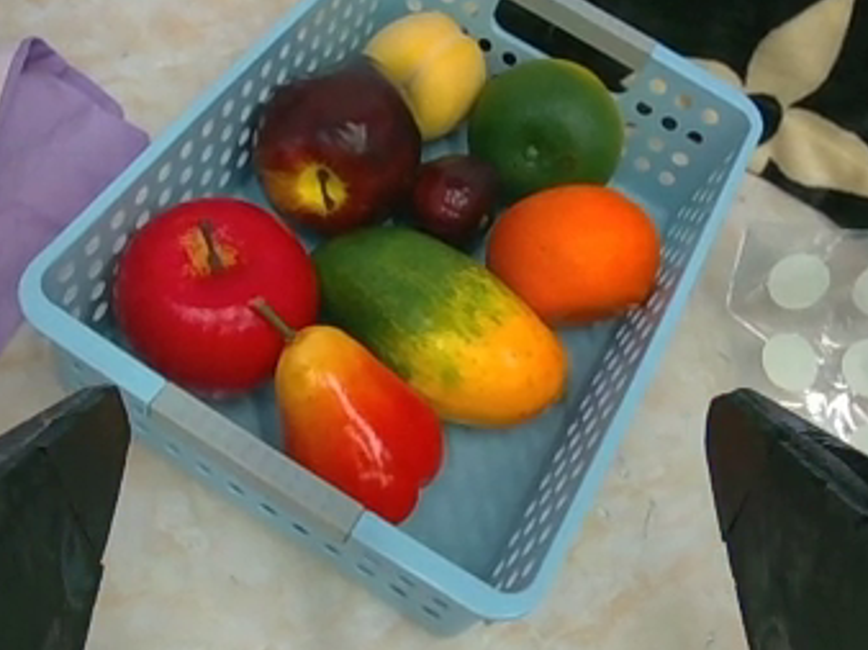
> If a plate must go to the right of both the green fruit located at [548, 129] and the glossy red apple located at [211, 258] in the image, which one must it go beside, the green fruit located at [548, 129] or the glossy red apple?
the green fruit
> If the gripper's lateral error is its position minus the green fruit located at [548, 129]'s, with rightward positive in the camera view, is that error positive or negative?
negative
> If I crop a thin strip at a time from the right side, which of the glossy red apple or the orange toy fruit located at [571, 247] stays in the picture longer?
the glossy red apple
> Is 'go right' good advice for getting the gripper to the orange toy fruit located at [571, 247], judging by the camera view?
yes
> To crop the glossy red apple out of the photo while keeping the green fruit located at [548, 129], which edge should you trim from: bottom or top?
bottom
